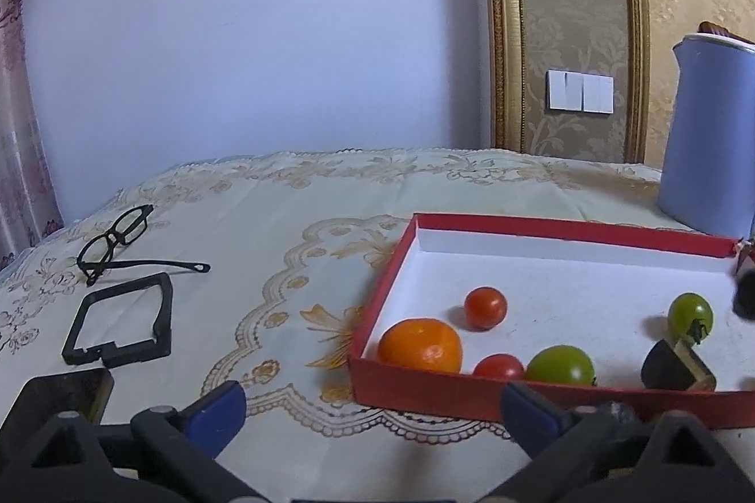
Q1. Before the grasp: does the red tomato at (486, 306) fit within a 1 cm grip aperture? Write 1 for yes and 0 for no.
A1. 0

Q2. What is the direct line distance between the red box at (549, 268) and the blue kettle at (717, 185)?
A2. It's about 26.7 cm.

